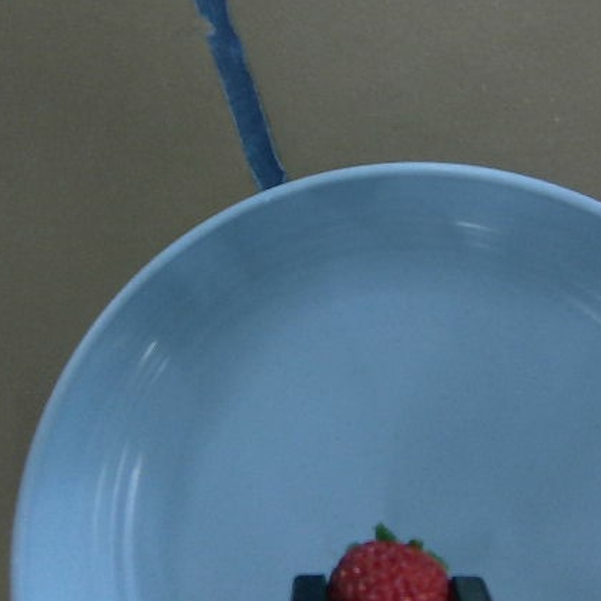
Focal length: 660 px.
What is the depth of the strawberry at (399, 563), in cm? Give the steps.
True size ≈ 2.4 cm
Edge pixels: (338, 563), (443, 563)
Size in the image = 443 − 338 = 105 px
Distance from the camera = focal length × true size / size in the image = 660 × 2.4 / 105 = 15.1 cm
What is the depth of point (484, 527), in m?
0.173
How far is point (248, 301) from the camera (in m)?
0.181
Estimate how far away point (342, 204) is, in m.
0.168
